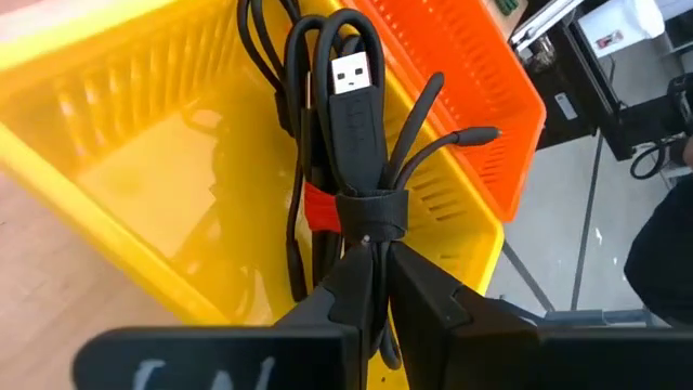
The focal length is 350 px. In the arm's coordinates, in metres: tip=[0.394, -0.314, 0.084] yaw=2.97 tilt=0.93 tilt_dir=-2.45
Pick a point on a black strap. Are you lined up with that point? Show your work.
Black strap: pixel (368, 222)
Going straight down, the gripper lands at: (271, 275)
Gap right in the image ~ -0.014 m, ignoring height (the point only appears right of the landing spot because of the viewpoint)
Gap up in the image ~ 0.008 m
Image right, in the arm's axes = (cos(yaw), sin(yaw)) = (cos(2.97), sin(2.97)) = (-0.985, 0.171)
Image up, in the arm's axes = (-sin(yaw), cos(yaw)) = (-0.171, -0.985)
Move = gap right * image right + gap up * image up = -0.014 * (-0.985, 0.171) + 0.008 * (-0.171, -0.985) = (0.012, -0.010) m
Target = tip + move = (0.394, -0.314) + (0.012, -0.010) = (0.406, -0.324) m
Distance to move = sqrt(0.012**2 + (-0.010)**2) = 0.016 m
Lined up (within 0.02 m)? 0.016 < 0.02, so yes
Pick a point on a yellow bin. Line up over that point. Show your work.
Yellow bin: pixel (142, 163)
Going straight down, the gripper lands at: (271, 275)
Gap right in the image ~ -0.059 m
Gap up in the image ~ 0.041 m
Image right, in the arm's axes = (cos(yaw), sin(yaw)) = (cos(2.97), sin(2.97)) = (-0.985, 0.171)
Image up, in the arm's axes = (-sin(yaw), cos(yaw)) = (-0.171, -0.985)
Move = gap right * image right + gap up * image up = -0.059 * (-0.985, 0.171) + 0.041 * (-0.171, -0.985) = (0.051, -0.050) m
Target = tip + move = (0.394, -0.314) + (0.051, -0.050) = (0.445, -0.364) m
Distance to move = sqrt(0.051**2 + (-0.050)**2) = 0.071 m
Lined up before the move (within 0.02 m)? 0.071 >= 0.02, so no
